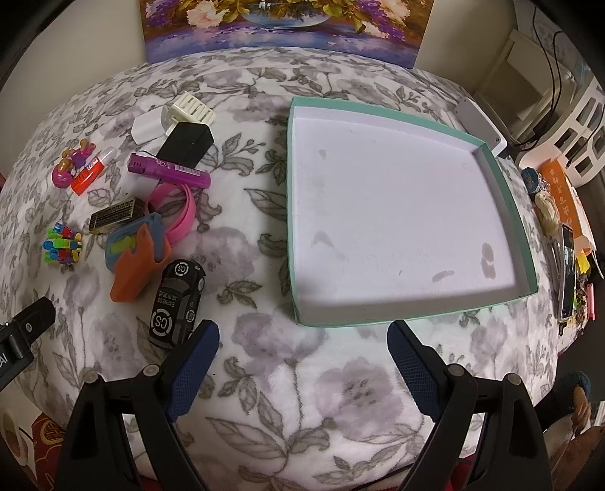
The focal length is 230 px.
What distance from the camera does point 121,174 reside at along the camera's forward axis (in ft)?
0.64

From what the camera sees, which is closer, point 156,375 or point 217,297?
point 156,375

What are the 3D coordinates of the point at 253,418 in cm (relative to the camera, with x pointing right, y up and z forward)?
(-3.5, -11.8, 14.1)

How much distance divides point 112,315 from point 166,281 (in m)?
0.08

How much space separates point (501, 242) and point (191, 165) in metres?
0.37

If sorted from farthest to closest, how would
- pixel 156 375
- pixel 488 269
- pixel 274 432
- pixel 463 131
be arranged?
pixel 463 131 > pixel 488 269 > pixel 274 432 > pixel 156 375

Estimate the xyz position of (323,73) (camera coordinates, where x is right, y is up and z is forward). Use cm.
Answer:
(3.4, 29.2, 27.8)

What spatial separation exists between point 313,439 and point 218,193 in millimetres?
221

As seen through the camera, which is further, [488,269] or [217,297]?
[488,269]

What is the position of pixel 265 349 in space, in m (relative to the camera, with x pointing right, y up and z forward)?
(-0.026, -0.066, 0.160)

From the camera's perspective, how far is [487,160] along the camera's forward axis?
23.8 cm

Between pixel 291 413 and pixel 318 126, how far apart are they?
278mm

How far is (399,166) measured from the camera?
8.80 inches

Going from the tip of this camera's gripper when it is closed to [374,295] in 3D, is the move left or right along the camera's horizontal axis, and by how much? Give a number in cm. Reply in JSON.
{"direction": "right", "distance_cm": 5.7}

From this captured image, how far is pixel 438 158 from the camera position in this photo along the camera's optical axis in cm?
23.8

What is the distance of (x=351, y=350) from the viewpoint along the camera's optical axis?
164 mm

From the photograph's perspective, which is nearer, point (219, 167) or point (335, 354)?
point (335, 354)

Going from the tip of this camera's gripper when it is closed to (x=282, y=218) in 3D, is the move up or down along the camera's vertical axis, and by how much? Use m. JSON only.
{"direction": "up", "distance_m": 0.071}

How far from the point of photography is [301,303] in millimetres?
172

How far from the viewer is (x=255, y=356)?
15.7 centimetres

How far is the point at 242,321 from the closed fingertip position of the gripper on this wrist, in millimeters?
58

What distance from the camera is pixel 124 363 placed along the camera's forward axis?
13.9 centimetres

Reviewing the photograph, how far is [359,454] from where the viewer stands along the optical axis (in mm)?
135

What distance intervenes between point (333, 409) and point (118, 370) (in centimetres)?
18.2

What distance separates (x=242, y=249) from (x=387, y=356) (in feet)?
0.47

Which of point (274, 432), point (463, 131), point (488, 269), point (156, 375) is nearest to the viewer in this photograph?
point (156, 375)

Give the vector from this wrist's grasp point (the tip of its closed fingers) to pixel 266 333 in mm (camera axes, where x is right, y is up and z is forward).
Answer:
(-27, -18, 34)
